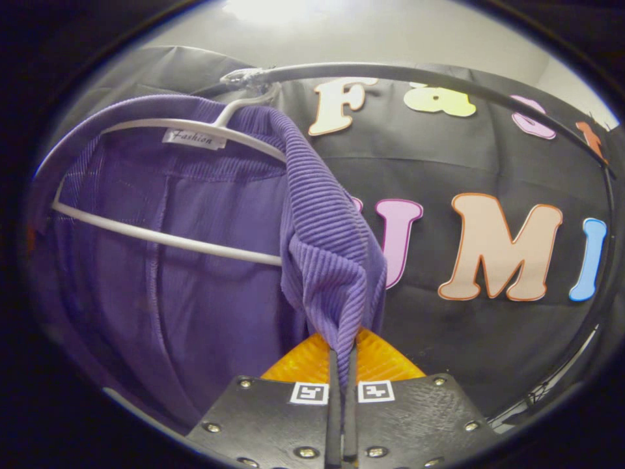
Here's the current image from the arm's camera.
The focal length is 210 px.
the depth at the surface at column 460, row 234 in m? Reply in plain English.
It's 0.400 m away.

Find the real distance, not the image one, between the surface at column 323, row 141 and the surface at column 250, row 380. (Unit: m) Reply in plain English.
About 0.712 m apart.

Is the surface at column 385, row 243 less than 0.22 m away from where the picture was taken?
No.

